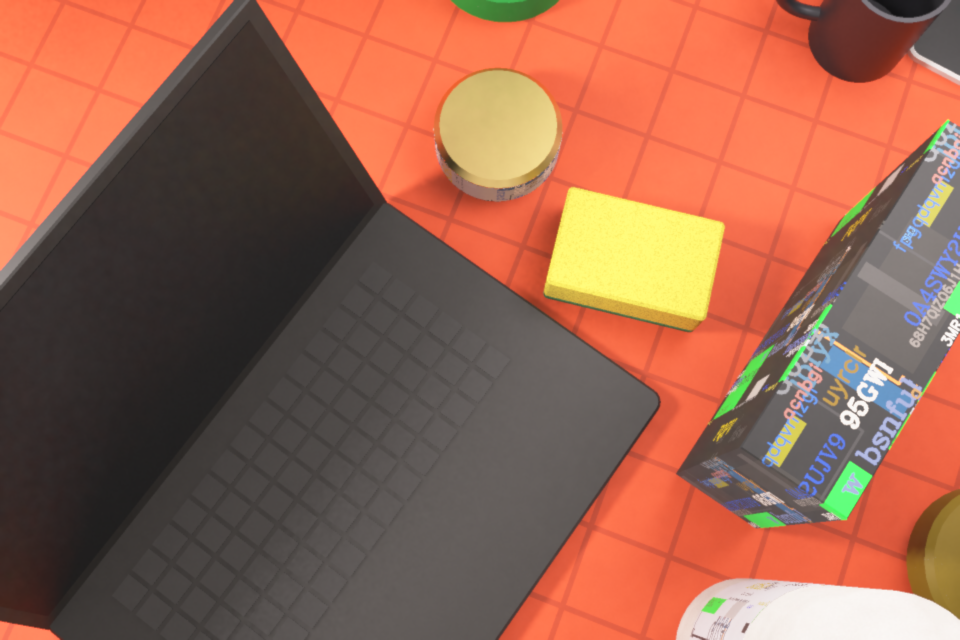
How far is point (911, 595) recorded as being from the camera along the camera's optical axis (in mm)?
425

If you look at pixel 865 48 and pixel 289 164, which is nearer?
pixel 289 164

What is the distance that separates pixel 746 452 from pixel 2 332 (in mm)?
358

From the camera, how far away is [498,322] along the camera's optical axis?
0.676 meters

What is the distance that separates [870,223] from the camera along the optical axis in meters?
0.565

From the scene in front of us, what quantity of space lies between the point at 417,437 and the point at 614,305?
151 mm

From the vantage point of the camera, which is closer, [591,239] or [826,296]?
[826,296]

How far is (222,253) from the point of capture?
0.587 meters

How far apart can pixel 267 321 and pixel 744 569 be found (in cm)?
33.8

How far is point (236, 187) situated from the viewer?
56.8 centimetres

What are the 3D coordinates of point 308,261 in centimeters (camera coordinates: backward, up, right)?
(-65.8, 3.7, -10.8)

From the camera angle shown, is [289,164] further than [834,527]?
No

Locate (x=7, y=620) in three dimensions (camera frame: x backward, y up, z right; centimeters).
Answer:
(-59.9, -17.3, -27.2)

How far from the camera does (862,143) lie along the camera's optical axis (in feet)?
2.353

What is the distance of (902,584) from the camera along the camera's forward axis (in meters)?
0.652

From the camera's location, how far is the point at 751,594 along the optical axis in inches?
21.54

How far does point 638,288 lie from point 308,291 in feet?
0.695
